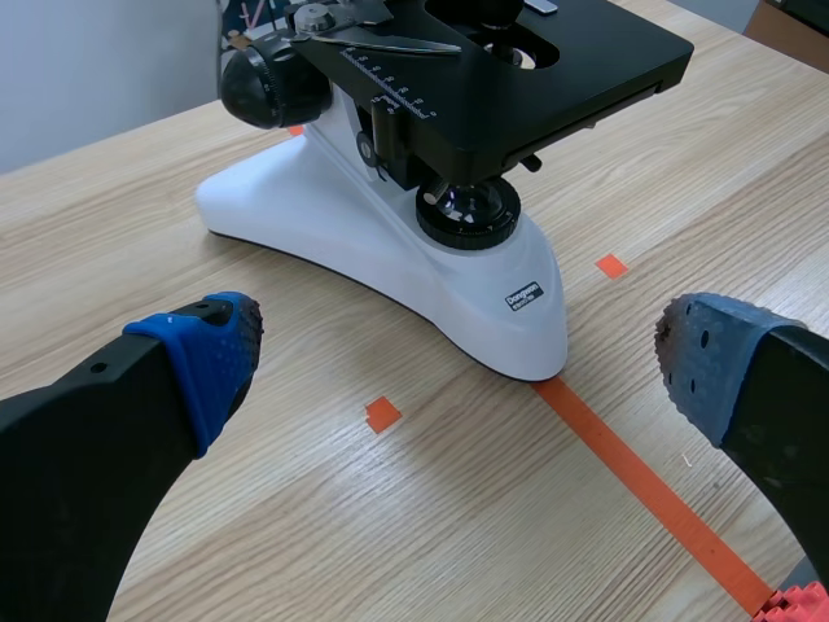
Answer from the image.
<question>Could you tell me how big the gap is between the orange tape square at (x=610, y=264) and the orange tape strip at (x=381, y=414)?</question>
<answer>20 cm</answer>
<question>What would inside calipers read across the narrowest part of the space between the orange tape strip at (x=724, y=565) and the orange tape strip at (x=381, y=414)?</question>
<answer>9 cm</answer>
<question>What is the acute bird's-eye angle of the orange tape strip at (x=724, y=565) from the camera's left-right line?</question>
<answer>54 deg</answer>
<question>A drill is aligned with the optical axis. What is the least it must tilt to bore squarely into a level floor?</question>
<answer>37 deg</answer>
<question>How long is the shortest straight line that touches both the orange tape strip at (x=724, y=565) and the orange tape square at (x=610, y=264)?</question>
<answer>11 cm</answer>
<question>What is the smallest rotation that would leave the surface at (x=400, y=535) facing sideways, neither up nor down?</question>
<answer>90 deg</answer>
